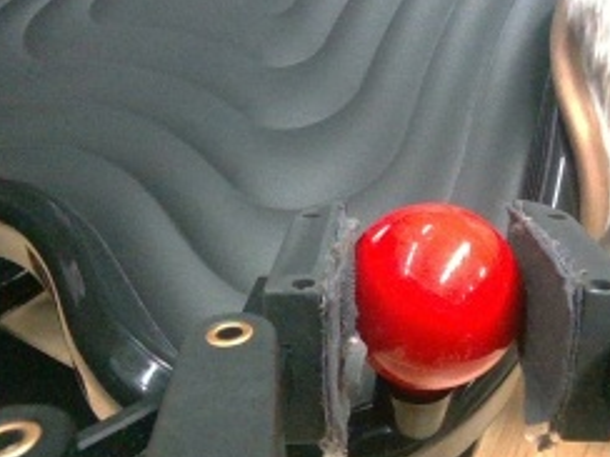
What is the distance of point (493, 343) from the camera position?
8.9 cm

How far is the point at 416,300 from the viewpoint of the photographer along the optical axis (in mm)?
89

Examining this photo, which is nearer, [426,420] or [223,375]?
[223,375]

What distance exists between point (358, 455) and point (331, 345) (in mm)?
43

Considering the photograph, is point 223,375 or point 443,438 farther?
point 443,438

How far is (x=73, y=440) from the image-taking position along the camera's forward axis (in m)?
0.06

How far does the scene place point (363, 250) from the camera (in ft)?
0.33

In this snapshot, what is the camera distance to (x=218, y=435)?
0.06 metres

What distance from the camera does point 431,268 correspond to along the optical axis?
9.0cm

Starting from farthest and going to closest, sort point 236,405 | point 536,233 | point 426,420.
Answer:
point 426,420 → point 536,233 → point 236,405

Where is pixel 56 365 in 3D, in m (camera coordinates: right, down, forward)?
(-0.107, 0.060, 0.251)

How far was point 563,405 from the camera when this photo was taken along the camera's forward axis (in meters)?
0.07

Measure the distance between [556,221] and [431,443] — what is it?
0.187 feet

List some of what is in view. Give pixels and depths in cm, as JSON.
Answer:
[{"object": "red ball", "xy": [436, 298], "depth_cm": 8.8}]

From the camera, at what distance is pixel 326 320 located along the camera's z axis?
76 mm

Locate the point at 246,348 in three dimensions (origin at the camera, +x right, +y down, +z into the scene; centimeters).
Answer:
(-0.7, 1.5, 7.2)

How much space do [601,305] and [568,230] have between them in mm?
23

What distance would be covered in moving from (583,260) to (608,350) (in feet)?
0.05
